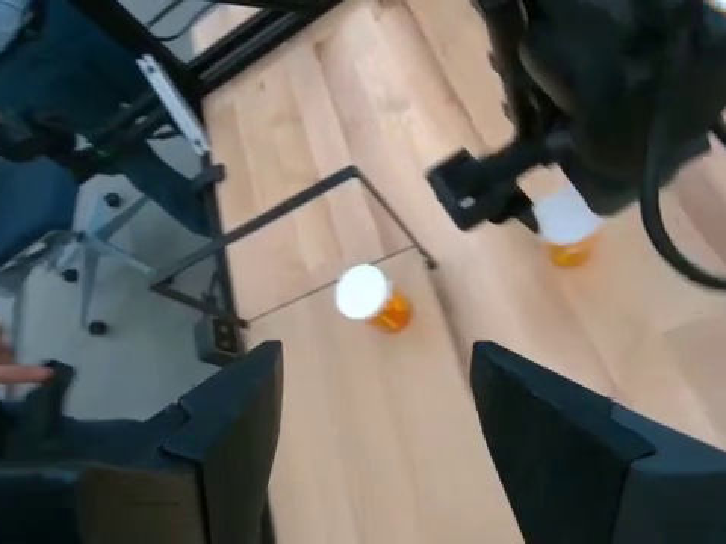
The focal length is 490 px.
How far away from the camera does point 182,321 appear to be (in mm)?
1722

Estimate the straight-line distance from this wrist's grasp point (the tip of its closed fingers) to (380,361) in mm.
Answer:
330

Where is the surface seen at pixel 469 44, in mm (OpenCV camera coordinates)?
(122, -262, 571)

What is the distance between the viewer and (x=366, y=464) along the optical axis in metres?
0.41

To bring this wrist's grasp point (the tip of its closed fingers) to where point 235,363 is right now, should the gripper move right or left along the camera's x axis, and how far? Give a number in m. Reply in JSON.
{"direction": "left", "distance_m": 0.028}

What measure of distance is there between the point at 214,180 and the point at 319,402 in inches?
14.75

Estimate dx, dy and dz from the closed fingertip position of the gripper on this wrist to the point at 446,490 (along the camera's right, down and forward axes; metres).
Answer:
(0.059, 0.148, 0.267)

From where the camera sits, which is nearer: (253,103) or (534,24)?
(534,24)

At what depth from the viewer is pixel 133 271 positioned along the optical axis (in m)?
1.93

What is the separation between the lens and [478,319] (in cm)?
45.6

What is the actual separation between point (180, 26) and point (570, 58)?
80.6cm

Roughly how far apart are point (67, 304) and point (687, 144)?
2315 millimetres

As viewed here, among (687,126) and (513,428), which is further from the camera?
(687,126)

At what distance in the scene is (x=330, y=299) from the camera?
47.7 cm

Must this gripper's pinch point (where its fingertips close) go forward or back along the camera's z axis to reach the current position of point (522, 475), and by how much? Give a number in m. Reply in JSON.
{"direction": "back", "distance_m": 0.025}

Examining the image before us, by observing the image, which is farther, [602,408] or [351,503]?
[351,503]

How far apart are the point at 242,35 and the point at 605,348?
65.9 cm

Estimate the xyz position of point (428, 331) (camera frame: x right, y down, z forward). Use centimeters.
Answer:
(5.6, 5.1, 42.5)

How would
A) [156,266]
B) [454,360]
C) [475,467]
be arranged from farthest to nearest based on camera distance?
[156,266] > [454,360] > [475,467]

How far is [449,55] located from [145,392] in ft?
5.09

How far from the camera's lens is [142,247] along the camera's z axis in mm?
1955

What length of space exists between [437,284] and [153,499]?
0.45m

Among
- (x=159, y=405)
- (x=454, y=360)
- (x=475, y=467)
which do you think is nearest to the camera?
(x=475, y=467)

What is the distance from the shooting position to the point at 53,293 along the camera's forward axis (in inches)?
83.07

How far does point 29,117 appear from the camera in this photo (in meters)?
0.73

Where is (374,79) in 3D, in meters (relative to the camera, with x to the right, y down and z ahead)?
(0.013, -0.241, 0.616)

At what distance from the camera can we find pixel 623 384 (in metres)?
0.39
